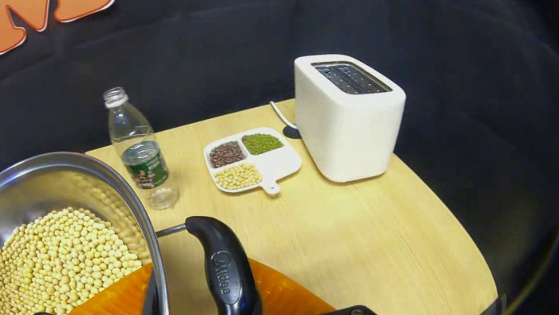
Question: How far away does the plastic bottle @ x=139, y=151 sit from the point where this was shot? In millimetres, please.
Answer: 285 millimetres

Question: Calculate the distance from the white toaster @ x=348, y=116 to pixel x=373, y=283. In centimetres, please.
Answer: 23 centimetres

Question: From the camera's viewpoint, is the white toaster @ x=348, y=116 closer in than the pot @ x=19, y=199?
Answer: no

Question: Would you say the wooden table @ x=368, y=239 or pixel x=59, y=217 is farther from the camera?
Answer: the wooden table @ x=368, y=239

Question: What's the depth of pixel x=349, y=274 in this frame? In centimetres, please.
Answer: 27 centimetres

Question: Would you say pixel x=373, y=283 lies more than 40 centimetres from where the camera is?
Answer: no

